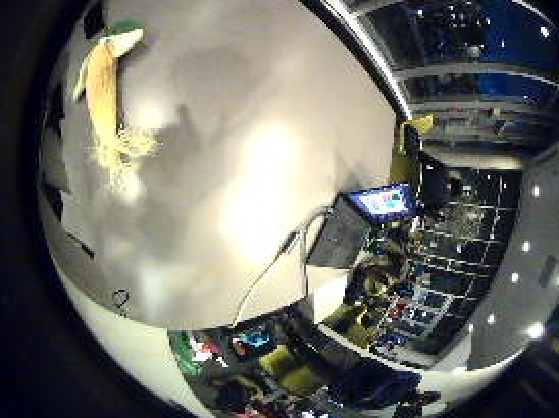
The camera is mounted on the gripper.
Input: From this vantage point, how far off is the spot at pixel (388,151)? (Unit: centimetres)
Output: 68.0
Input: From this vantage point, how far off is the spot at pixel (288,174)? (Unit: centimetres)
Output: 36.5
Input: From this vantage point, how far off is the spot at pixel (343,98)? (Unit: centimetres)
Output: 38.3
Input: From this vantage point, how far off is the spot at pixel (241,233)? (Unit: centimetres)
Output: 34.3
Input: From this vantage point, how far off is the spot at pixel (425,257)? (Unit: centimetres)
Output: 392.5
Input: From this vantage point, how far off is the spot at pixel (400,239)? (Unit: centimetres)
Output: 125.3
